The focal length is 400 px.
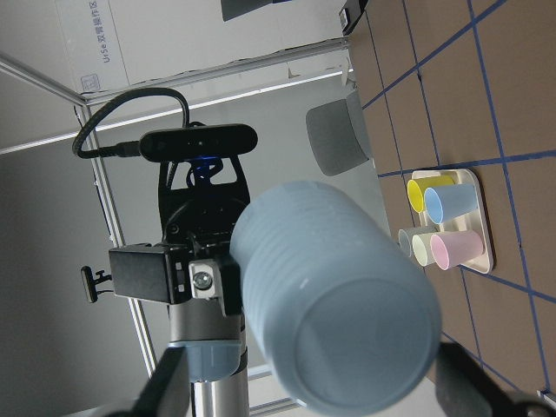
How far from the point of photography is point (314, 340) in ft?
0.406

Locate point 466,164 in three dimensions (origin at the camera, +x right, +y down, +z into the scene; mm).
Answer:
(382, -90, 828)

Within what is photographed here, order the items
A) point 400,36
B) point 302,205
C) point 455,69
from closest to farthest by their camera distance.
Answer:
point 302,205 < point 455,69 < point 400,36

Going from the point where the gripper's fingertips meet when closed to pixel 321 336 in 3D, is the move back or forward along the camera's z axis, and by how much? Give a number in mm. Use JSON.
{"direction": "back", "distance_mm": 36}

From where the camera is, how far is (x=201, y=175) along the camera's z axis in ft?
0.979

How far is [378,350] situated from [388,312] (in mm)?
13

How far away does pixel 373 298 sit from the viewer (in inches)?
4.86

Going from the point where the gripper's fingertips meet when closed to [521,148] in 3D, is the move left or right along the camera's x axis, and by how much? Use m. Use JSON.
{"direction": "right", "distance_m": 0.378}

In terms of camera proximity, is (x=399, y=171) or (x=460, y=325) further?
(x=399, y=171)

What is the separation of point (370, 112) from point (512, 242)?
71.2 centimetres

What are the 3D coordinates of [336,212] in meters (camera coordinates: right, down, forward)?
(0.022, 0.002, 0.159)

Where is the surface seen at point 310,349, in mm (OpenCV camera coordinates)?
(9, 43, 124)

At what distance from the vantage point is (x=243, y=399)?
48.1 cm

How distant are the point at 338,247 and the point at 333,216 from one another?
0.025 m

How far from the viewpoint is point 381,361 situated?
5.04 inches

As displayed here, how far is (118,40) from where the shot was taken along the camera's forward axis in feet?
7.829

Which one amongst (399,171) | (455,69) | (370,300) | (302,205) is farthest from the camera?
(399,171)

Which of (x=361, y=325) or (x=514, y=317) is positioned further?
(x=514, y=317)

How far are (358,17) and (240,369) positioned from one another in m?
1.104

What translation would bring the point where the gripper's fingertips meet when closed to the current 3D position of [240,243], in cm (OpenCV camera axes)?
(-2.9, -4.2, 1.9)

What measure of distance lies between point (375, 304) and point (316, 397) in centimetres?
3.5

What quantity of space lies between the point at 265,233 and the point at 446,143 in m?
0.825

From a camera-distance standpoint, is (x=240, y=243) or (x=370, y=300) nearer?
(x=370, y=300)

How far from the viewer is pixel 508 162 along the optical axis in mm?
690

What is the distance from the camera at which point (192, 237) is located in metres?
0.250

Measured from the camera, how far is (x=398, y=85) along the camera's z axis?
1.056m

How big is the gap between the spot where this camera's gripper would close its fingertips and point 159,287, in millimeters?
86
